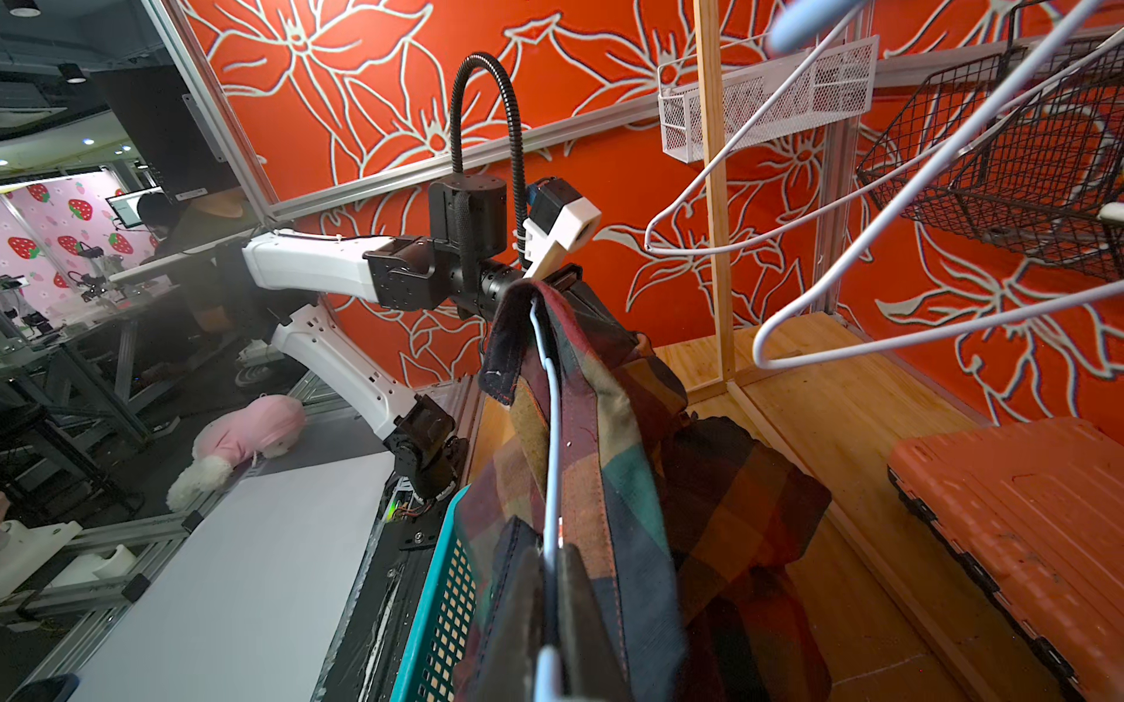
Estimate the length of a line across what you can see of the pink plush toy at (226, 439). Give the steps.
Actual size ≈ 9.9 cm
Endpoints: (215, 419), (239, 463)
Size in the image = √((239 − 215)² + (463 − 419)²) = 50 px
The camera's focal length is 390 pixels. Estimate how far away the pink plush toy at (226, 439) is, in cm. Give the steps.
Distance from the camera = focal length × actual size / size in the image = 390 × 9.9 / 50 = 77.2 cm
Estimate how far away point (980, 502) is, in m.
0.374
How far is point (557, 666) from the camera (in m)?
0.064
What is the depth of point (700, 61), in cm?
46.4
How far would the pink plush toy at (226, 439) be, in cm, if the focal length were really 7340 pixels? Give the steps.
Distance from the camera = focal length × actual size / size in the image = 7340 × 9.9 / 50 = 1453.3 cm
